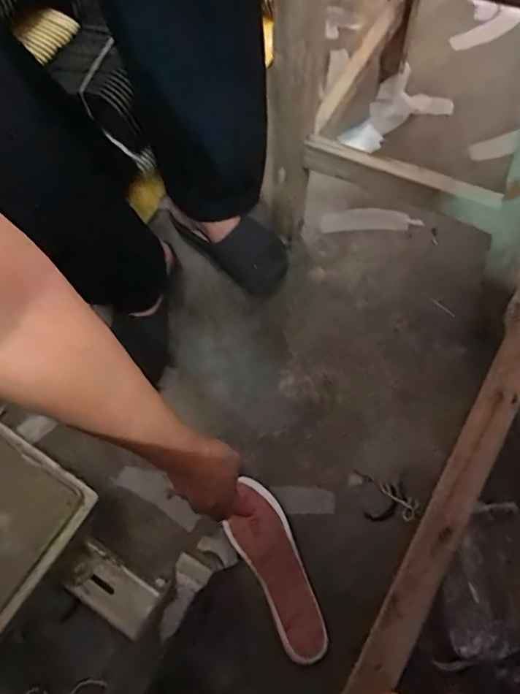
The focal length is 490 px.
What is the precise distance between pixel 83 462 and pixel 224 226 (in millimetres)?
429

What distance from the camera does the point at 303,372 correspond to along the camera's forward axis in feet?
2.523

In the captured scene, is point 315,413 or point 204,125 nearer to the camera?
point 204,125

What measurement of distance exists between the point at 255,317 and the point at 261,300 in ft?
0.097

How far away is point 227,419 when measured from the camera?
73.7 centimetres

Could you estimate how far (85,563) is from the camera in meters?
0.698

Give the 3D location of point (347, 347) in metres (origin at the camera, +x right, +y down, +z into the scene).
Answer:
(0.137, 0.001, 0.773)

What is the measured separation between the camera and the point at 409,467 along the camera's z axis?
0.694 metres

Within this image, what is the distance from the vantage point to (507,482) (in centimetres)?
67.4

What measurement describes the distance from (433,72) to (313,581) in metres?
0.936

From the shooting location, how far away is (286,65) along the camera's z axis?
1.650 ft

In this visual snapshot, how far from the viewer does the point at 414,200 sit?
803 millimetres

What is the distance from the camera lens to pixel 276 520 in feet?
2.240

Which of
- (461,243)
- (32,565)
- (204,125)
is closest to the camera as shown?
(204,125)

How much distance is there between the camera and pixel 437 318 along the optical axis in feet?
2.487

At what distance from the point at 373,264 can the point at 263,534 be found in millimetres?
454

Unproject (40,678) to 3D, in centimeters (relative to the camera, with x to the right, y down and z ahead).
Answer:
(-30.9, 46.6, 69.1)

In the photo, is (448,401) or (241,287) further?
(241,287)

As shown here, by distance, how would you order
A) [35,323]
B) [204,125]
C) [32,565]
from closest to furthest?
1. [35,323]
2. [204,125]
3. [32,565]

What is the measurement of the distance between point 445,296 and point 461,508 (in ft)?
1.128

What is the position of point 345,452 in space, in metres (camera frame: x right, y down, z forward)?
(0.126, 0.155, 0.721)

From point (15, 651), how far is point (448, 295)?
0.829 meters

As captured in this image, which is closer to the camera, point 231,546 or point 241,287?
point 231,546
